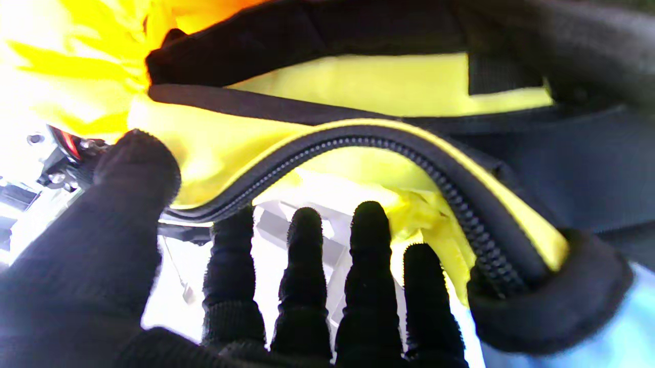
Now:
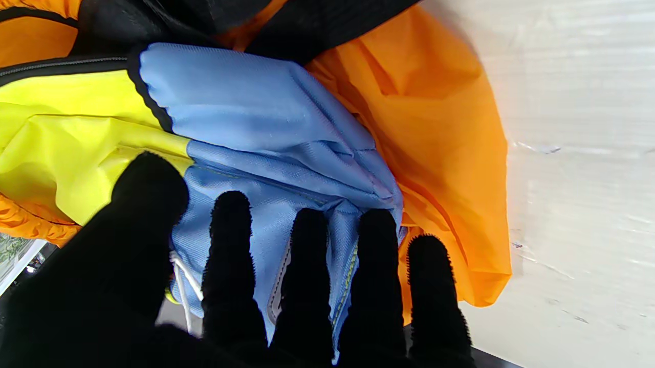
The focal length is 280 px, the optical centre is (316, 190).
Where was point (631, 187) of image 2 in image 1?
out of view
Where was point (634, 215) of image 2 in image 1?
out of view
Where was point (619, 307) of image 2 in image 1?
out of view
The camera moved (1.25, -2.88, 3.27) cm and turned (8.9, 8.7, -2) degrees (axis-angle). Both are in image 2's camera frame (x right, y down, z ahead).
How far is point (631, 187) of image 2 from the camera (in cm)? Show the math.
In image 1: out of view, so can't triangulate
Depth by eye: about 11.4 cm
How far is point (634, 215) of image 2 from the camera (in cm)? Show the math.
In image 1: out of view, so can't triangulate
Depth by eye: about 12.3 cm
